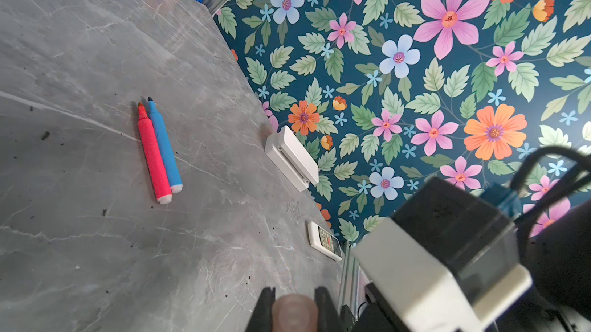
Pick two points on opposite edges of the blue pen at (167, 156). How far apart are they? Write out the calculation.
Actual span: about 12.3 cm
Opposite edges: (150, 97), (178, 192)
Span in pixels = sqrt((178 - 150)^2 + (192 - 97)^2) = 99 px
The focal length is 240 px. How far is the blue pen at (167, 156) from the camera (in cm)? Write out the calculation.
Depth = focal length * actual span / span in pixels = 240 * 12.3 / 99 = 29.8 cm
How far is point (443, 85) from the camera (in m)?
0.564
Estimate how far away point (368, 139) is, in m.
0.645
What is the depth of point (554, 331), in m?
0.132
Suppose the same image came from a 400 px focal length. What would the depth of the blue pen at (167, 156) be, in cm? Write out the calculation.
Depth = focal length * actual span / span in pixels = 400 * 12.3 / 99 = 49.7 cm
